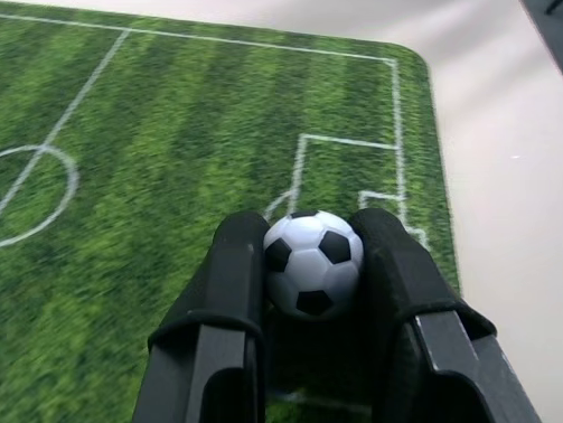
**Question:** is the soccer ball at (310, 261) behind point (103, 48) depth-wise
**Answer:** No

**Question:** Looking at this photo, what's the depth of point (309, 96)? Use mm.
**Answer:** 159 mm

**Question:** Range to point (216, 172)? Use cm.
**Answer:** 13.3 cm

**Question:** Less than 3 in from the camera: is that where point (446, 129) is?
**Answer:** No

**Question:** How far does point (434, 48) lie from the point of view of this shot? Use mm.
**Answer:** 184 mm

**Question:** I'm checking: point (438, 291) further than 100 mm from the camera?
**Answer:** No

